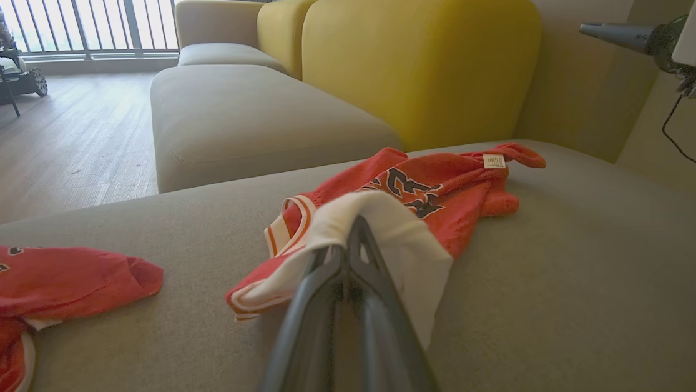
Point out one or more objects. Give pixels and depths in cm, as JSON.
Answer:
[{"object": "garment", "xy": [443, 185], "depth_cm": 37.7}, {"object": "yellow backrest", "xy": [419, 59], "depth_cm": 72.2}]

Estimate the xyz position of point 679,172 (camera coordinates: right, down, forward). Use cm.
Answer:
(75.7, -5.2, 67.1)

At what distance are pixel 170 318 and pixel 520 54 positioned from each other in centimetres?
84.1

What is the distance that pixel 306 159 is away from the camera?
0.671 m

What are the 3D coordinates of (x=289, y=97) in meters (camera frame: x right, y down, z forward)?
(-0.181, -0.302, 0.913)

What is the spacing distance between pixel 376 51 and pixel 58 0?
3.051 m

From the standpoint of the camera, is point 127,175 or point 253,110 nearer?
point 253,110

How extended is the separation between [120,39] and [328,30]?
2.534m

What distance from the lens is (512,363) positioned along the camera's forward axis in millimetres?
220

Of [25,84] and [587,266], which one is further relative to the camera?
[25,84]

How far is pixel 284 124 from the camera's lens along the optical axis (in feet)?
2.286

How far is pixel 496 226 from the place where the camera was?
0.346 m

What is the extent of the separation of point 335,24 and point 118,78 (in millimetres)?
2231

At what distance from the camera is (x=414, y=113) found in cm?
77.1

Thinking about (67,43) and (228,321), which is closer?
(228,321)

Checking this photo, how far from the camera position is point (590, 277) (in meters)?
0.295

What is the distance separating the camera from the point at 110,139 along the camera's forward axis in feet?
4.456

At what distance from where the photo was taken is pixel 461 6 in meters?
0.638
